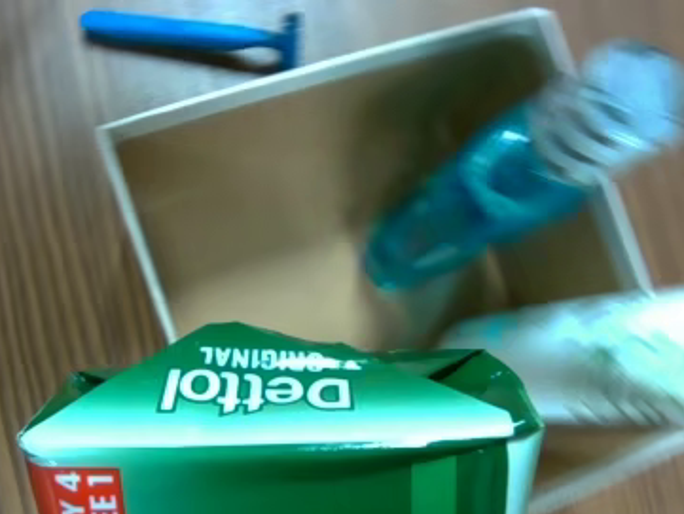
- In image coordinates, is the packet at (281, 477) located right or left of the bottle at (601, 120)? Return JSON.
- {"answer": "left"}
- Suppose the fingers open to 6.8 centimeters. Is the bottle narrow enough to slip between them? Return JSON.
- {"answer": true}
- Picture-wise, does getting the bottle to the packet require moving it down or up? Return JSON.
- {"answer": "down"}
